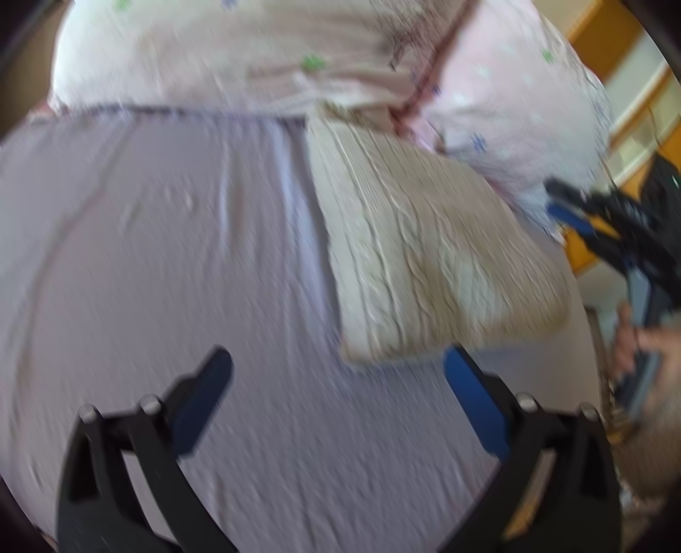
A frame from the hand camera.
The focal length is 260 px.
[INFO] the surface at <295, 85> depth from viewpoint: 23 cm
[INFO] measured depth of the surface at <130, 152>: 18 cm
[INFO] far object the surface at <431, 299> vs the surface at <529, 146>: the surface at <529, 146>
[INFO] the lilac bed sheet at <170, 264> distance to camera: 16 cm
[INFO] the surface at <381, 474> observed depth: 14 cm
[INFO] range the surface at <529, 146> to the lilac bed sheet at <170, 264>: 47 cm
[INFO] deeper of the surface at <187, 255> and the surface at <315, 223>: the surface at <315, 223>
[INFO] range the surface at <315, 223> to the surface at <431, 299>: 12 cm
